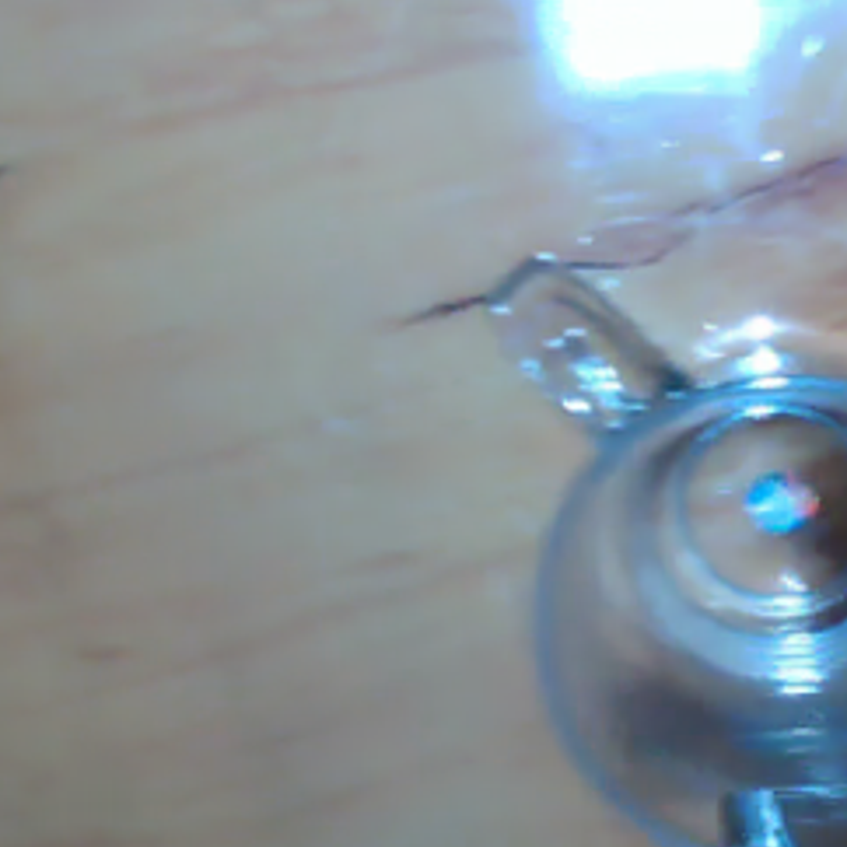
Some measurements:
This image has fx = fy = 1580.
Looking at the picture, what's the actual width of the looped handle at [572, 337]? Measure in centimetres.
2.7 centimeters

how big is the looped handle at [572, 337] lengthwise
(A) 1.4 centimeters (B) 4.8 centimeters (C) 3.2 centimeters (D) 2.1 centimeters
(B) 4.8 centimeters

